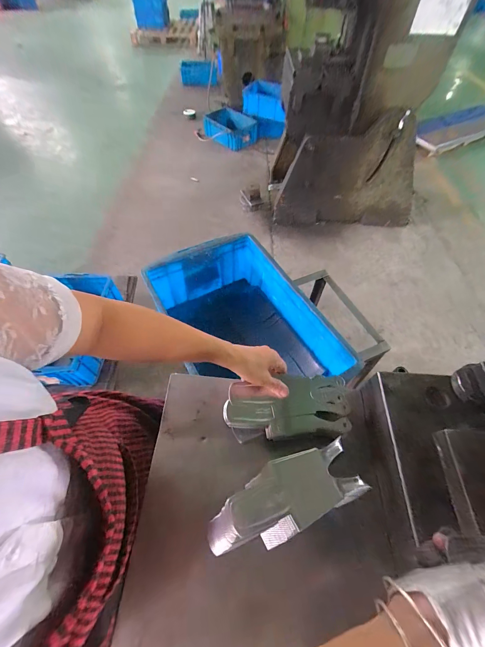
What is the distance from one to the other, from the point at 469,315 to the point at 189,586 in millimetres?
1713

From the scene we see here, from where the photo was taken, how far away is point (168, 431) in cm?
44.4

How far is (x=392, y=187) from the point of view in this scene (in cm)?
167.8

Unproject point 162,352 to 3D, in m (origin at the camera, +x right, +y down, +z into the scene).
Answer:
(-0.112, 0.040, 0.377)

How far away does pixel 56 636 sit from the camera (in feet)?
0.911

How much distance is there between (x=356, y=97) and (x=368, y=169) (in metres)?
0.356

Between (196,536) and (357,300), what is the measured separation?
1.388 meters

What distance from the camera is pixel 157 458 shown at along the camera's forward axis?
0.422 meters

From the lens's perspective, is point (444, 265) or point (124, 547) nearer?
point (124, 547)

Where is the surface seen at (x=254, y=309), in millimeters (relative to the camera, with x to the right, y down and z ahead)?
(34, -38, 747)

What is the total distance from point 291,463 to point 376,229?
1.916m

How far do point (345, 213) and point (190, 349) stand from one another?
70.54 inches

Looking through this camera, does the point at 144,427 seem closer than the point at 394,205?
Yes

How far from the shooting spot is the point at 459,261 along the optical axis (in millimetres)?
1638

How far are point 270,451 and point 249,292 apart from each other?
472mm

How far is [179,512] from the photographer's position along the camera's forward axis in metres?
0.389

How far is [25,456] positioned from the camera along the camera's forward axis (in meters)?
0.200

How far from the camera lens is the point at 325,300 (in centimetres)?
149.4

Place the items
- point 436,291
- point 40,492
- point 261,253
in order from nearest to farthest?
point 40,492, point 261,253, point 436,291

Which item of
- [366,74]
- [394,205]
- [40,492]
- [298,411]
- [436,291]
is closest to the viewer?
[40,492]

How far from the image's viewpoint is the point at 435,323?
1.439 metres

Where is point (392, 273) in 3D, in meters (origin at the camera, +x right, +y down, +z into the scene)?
(0.905, -0.300, 1.625)

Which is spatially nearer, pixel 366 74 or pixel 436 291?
pixel 366 74
